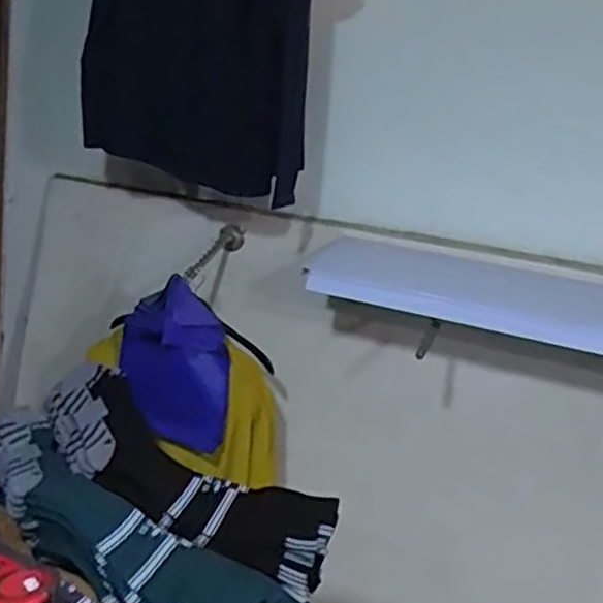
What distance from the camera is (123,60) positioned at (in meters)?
1.430

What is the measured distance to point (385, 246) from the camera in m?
1.700

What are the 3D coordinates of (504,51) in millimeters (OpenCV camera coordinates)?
(441, -546, 1522)

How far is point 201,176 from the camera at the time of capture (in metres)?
1.710

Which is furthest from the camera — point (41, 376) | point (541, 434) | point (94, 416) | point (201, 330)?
point (41, 376)

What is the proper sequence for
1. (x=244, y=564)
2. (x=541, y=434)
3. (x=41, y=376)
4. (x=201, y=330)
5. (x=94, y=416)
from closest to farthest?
1. (x=244, y=564)
2. (x=94, y=416)
3. (x=201, y=330)
4. (x=541, y=434)
5. (x=41, y=376)

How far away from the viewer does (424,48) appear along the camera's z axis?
1552 millimetres

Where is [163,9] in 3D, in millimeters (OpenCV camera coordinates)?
(-286, -605, 1413)

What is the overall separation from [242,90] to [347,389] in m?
0.716

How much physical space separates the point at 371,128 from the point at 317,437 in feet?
2.362

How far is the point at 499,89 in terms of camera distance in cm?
155.6

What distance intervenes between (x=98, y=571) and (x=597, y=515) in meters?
1.070

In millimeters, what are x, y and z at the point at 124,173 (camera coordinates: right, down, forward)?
(-464, -334, 1824)

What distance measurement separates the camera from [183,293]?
1.419 m

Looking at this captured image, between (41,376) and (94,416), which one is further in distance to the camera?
(41,376)

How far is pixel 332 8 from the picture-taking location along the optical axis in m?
1.509

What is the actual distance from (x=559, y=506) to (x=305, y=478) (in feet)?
1.792

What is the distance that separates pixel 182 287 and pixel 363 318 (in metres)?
0.438

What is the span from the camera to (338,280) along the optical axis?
1.665 meters

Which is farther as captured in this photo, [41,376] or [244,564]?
[41,376]

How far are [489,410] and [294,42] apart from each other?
2.921 ft

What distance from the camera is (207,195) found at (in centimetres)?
172.5

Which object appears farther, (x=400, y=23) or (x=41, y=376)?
(x=41, y=376)
